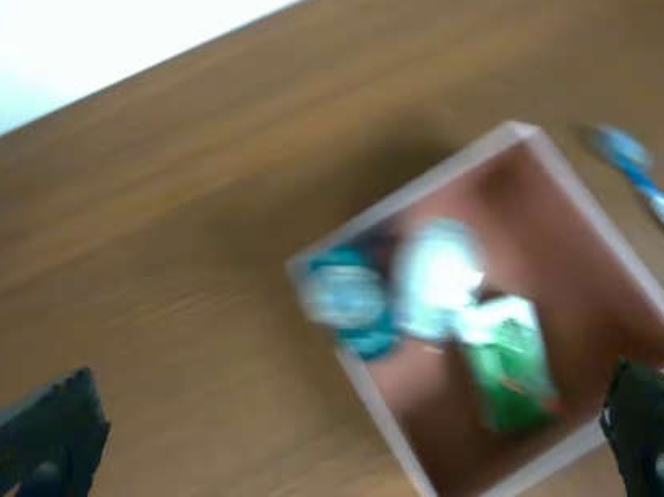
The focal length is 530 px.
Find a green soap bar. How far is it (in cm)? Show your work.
Pixel: (498, 326)
Edges: (489, 302), (528, 427)
Size in pixels = √((528 - 489)² + (427 - 302)²) = 131 px
True size ≈ 9.5 cm
Depth = focal length · true size / size in pixels = 530 · 9.5 / 131 = 38.4 cm
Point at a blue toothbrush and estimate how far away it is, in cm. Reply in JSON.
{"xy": [624, 151], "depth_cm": 44.3}
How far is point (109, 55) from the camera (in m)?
0.484
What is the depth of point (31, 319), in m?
0.466
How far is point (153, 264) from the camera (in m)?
0.469
